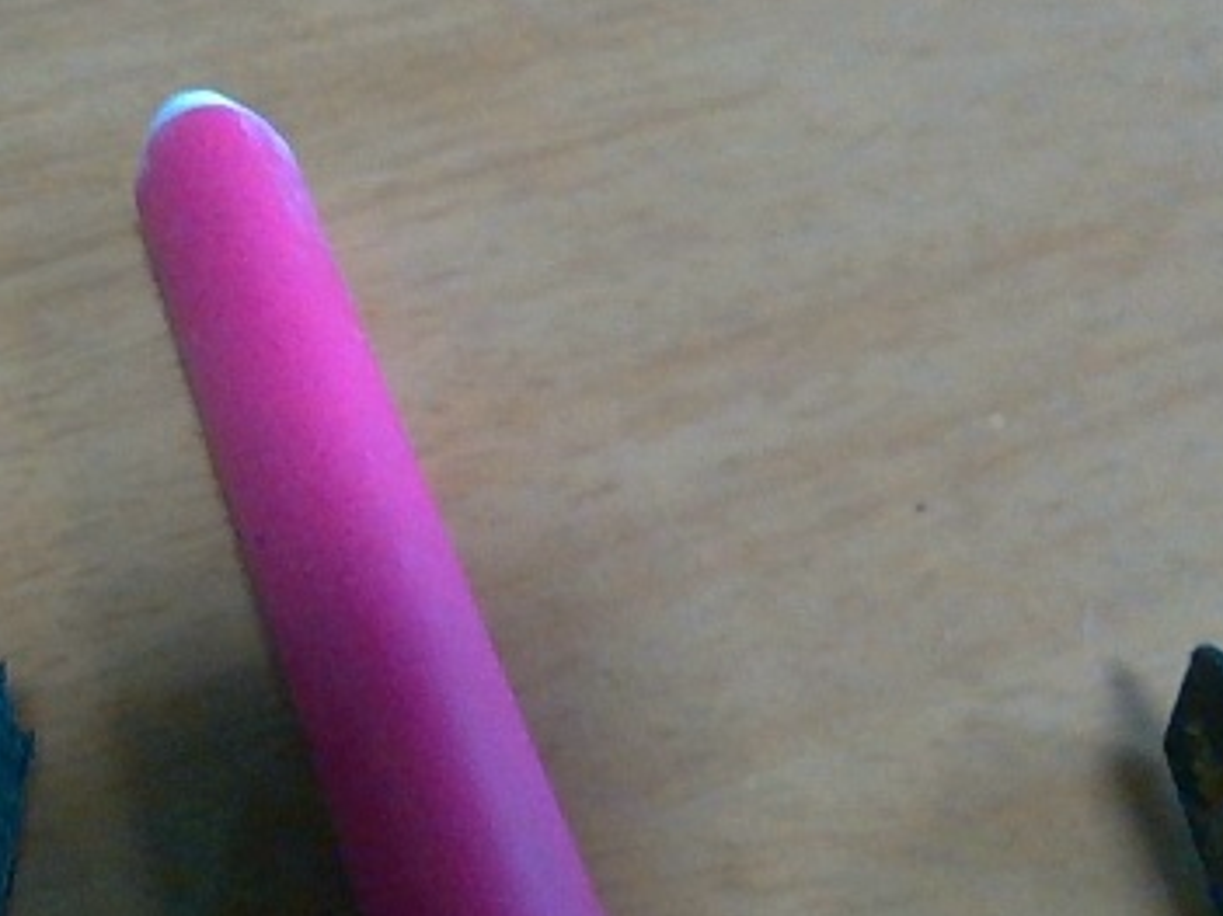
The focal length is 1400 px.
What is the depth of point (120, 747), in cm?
10.9
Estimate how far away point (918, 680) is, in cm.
11.0
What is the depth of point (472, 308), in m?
0.133
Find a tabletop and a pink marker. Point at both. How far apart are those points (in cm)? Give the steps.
Tabletop: pixel (897, 12), depth: about 16.0 cm
Pink marker: pixel (378, 708), depth: about 9.6 cm
Difference across the image: about 8.9 cm
Depth difference = 16.0 - 9.6 = 6.4 cm
Total distance = sqrt(difference across the image^2 + depth difference^2) = sqrt(8.9^2 + 6.4^2) = 11.0 cm
